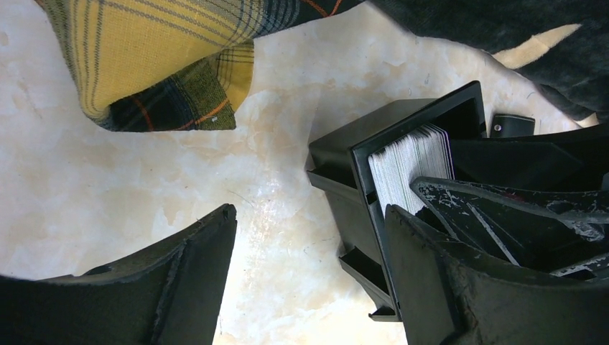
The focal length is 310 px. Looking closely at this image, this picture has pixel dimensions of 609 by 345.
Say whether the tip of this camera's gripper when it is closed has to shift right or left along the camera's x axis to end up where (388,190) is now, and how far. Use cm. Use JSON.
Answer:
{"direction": "right", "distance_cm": 4.9}

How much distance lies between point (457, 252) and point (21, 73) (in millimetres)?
223

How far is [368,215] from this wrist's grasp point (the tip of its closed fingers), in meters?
0.060

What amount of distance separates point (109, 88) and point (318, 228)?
0.686 ft

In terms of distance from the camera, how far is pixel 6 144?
0.544ft

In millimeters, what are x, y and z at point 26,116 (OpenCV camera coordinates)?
(-155, -31, 168)

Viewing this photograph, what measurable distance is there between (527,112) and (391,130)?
12.18 inches

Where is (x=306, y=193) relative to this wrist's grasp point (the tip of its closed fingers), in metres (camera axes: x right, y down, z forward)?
(-0.003, -0.002, 0.110)

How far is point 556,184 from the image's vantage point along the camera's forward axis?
18.8cm

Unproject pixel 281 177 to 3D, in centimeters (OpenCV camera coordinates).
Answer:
(-2.3, 0.4, 24.6)

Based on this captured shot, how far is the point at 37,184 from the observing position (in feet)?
0.574

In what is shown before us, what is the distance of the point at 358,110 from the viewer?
270 millimetres

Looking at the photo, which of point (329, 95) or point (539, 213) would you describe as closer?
point (539, 213)

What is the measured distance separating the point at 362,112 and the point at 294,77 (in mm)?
71

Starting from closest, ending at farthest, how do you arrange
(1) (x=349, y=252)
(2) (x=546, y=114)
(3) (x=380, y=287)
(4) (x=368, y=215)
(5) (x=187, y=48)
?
(5) (x=187, y=48) < (4) (x=368, y=215) < (3) (x=380, y=287) < (1) (x=349, y=252) < (2) (x=546, y=114)

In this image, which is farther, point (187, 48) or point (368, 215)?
point (368, 215)

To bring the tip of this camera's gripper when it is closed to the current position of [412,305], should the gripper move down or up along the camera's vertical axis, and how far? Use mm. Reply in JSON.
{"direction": "down", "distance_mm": 28}

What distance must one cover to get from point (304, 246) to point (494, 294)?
21.4 cm

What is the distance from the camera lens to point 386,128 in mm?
192

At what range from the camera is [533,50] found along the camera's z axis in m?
0.297

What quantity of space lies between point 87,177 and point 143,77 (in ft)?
0.440

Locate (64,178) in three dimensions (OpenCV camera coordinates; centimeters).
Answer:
(-14.4, 0.4, 18.0)

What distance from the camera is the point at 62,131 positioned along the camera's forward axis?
6.93 inches

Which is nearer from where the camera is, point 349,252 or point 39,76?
point 39,76

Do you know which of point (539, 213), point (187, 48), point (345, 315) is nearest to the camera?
point (187, 48)

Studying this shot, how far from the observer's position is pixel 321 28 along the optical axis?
0.240m

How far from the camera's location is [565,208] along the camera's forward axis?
13.9 cm
